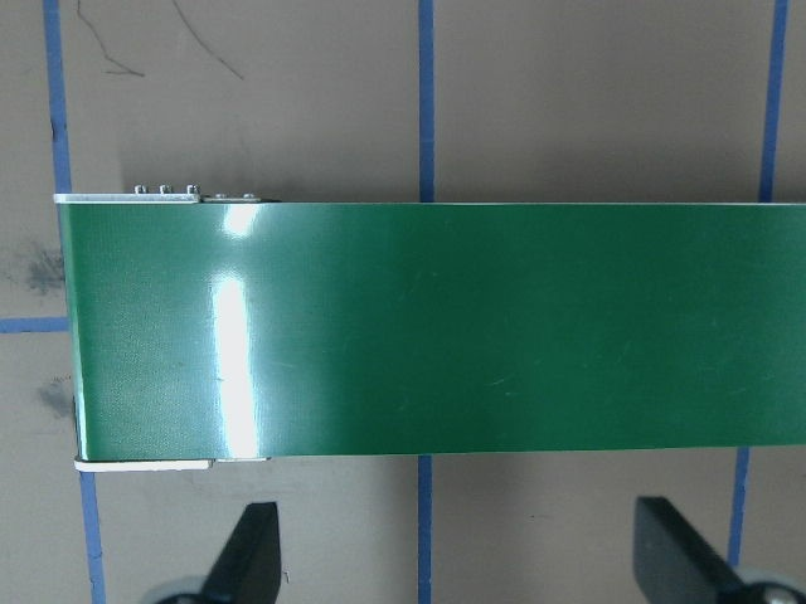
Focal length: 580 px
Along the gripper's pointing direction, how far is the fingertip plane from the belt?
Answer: approx. 19.0 centimetres
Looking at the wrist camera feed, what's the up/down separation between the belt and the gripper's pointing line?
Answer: up 2.3 centimetres
